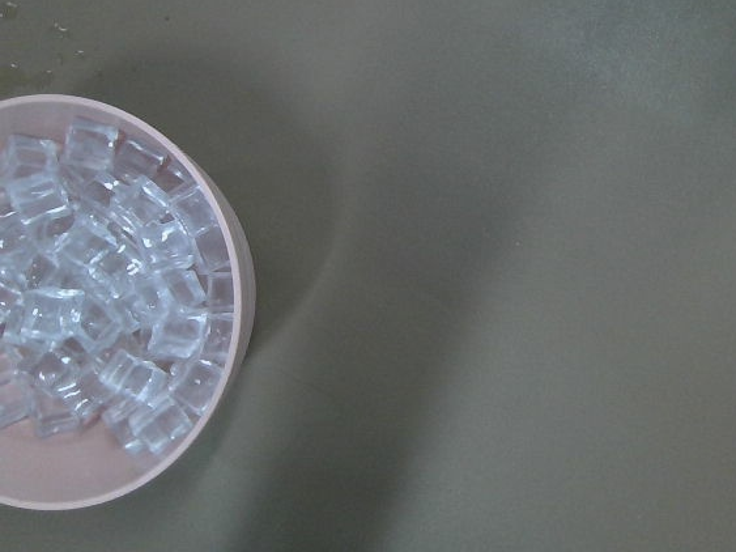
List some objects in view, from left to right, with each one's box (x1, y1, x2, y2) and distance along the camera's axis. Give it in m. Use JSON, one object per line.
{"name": "pink bowl", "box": [0, 94, 255, 510], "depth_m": 0.320}
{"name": "clear plastic cube", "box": [0, 378, 33, 428], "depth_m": 0.331}
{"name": "clear plastic cube", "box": [0, 133, 59, 182], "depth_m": 0.322}
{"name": "clear plastic cube", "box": [7, 173, 72, 225], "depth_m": 0.324}
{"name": "clear plastic cube", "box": [18, 351, 78, 390], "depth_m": 0.332}
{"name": "clear plastic cube", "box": [20, 288, 84, 340], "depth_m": 0.312}
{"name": "clear plastic cube", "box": [31, 388, 81, 438], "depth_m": 0.335}
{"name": "clear plastic cube", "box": [60, 118, 119, 173], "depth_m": 0.320}
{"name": "clear plastic cube", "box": [61, 217, 118, 268], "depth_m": 0.324}
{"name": "clear plastic cube", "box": [114, 139, 166, 181], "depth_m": 0.326}
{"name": "clear plastic cube", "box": [129, 395, 193, 455], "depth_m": 0.313}
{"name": "clear plastic cube", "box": [139, 220, 195, 268], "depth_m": 0.320}
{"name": "clear plastic cube", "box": [148, 310, 207, 360], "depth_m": 0.321}
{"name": "clear plastic cube", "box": [153, 158, 193, 196], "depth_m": 0.330}
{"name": "clear plastic cube", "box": [159, 268, 207, 307], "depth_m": 0.326}
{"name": "clear plastic cube", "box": [170, 360, 222, 415], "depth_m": 0.320}
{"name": "clear plastic cube", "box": [173, 184, 217, 234], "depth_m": 0.302}
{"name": "clear plastic cube", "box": [193, 225, 230, 272], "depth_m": 0.315}
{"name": "clear plastic cube", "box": [200, 313, 234, 366], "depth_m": 0.322}
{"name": "clear plastic cube", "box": [205, 272, 234, 313], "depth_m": 0.324}

